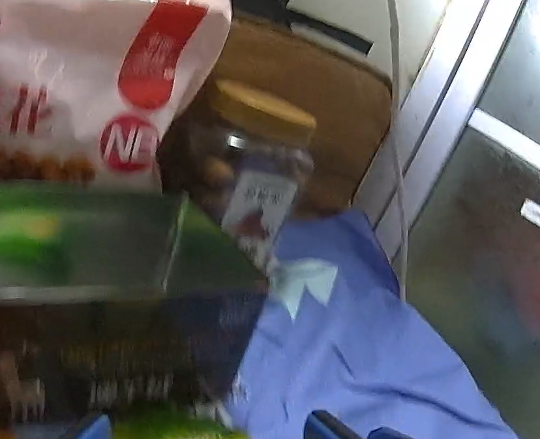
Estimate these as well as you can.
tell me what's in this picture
a blurry close-up of a dark glossy box, a pink and white bag with red print, a clear jar with a yellowish lid and a blue cloth, with a brown panel behind and a metal frame on the right.
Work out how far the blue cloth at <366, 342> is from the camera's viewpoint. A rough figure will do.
Approx. 42 cm
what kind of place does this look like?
it looks like a cluttered indoor storage spot next to a metal-framed panel.
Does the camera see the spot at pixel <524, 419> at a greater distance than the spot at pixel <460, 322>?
No
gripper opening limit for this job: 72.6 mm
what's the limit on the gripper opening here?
72.6 mm
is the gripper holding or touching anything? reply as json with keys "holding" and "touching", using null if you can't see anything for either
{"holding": null, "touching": null}
